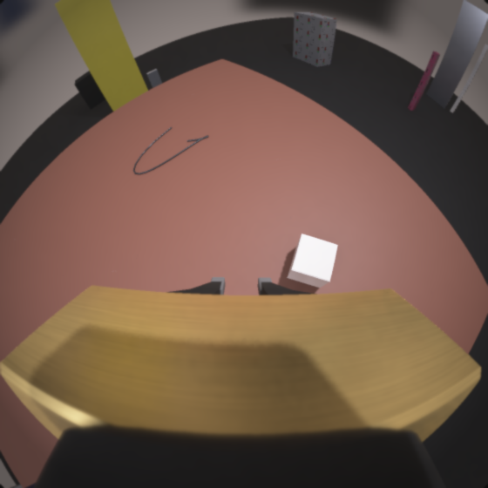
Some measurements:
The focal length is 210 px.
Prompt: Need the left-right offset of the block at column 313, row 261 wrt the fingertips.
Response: Right by 0.087 meters

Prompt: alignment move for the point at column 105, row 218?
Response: Left by 0.275 meters, up by 0.012 meters

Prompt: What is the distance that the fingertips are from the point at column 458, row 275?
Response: 0.440 meters

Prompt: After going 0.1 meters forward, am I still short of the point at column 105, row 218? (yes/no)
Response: Yes

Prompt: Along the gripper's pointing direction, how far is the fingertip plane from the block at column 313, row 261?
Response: 0.116 meters

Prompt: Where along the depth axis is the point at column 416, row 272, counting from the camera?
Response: 0.275 meters

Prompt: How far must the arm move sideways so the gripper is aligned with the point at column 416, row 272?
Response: Right by 0.296 meters

